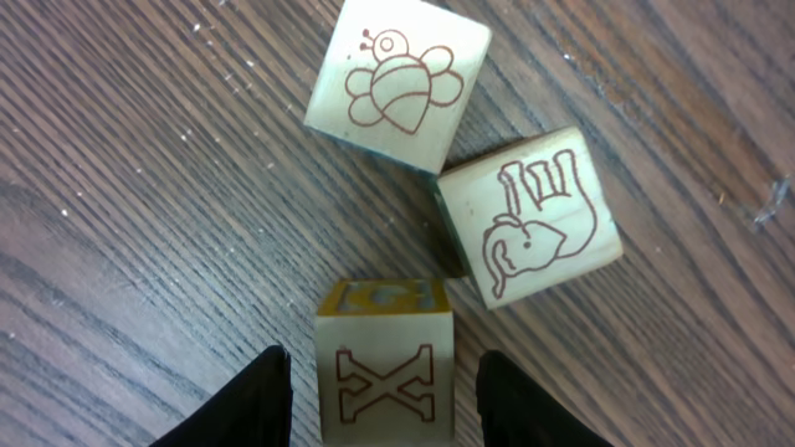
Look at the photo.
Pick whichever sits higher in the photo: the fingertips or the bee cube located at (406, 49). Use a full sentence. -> In the photo, the bee cube located at (406, 49) appears higher than the fingertips.
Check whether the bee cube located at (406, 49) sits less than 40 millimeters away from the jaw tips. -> Nope.
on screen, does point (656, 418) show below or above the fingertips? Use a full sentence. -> In the 2D image, point (656, 418) is below the fingertips.
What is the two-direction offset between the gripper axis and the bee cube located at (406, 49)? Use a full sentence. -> In the gripper's frame, pointing the fingers straight at the bee cube located at (406, 49) calls for a shift of 3 millimeters to the right and 69 millimeters up.
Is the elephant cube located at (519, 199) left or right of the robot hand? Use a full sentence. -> To reach the elephant cube located at (519, 199), the hand has to go right.
